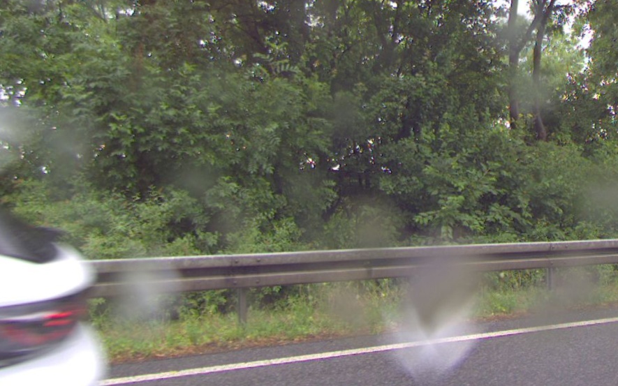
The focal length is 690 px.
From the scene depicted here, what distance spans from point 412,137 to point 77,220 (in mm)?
10035

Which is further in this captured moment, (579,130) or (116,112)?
(579,130)

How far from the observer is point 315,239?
10.1 meters

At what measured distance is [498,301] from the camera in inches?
310

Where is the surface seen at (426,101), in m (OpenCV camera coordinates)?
(2.02, -1.51, 11.66)

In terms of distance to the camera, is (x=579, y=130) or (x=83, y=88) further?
(x=579, y=130)

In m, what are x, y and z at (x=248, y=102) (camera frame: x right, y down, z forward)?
(-0.81, -1.20, 9.53)

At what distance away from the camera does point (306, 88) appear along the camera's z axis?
34.8ft

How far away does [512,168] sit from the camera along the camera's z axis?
1166cm

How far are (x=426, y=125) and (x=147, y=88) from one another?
4.63m

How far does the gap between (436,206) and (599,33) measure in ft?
39.0

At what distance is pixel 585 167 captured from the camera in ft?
38.4

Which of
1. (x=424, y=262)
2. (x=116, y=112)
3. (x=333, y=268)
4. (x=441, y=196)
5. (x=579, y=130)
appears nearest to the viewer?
(x=333, y=268)

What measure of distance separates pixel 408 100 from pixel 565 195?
3.05 meters

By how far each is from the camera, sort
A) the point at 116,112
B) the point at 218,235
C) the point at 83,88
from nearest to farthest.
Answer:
the point at 218,235 < the point at 116,112 < the point at 83,88

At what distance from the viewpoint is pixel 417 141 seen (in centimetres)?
1155

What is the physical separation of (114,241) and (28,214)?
726 millimetres

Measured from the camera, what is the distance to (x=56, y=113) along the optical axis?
972 centimetres

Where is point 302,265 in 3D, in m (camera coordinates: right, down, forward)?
(-0.05, 0.69, 6.90)

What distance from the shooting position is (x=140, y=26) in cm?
1090

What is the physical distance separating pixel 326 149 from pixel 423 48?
8.99ft

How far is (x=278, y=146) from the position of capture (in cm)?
967

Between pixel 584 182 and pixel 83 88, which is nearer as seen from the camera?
pixel 83 88
